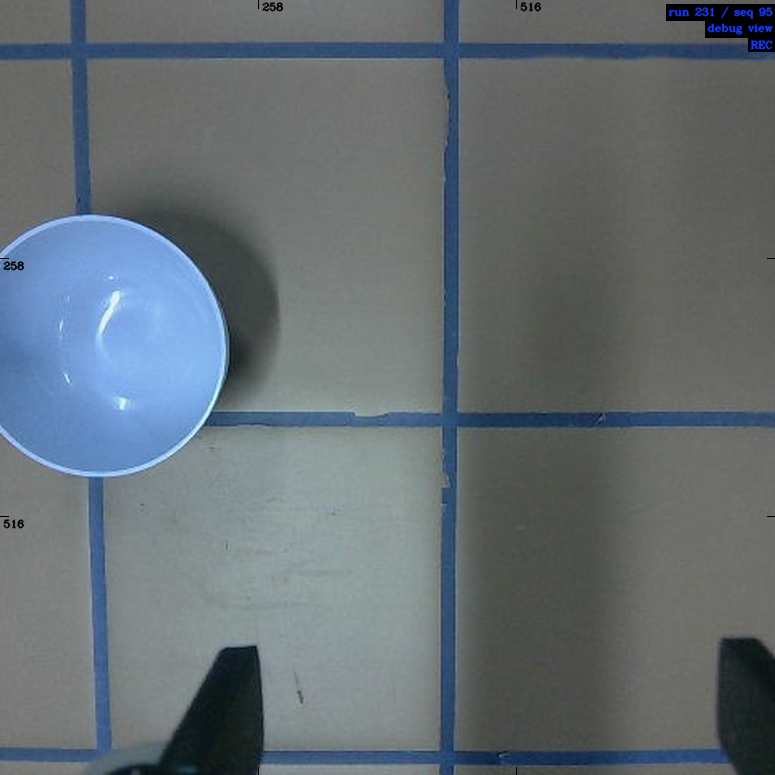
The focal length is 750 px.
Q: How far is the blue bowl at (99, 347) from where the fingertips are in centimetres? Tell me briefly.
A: It measures 40.2 cm.
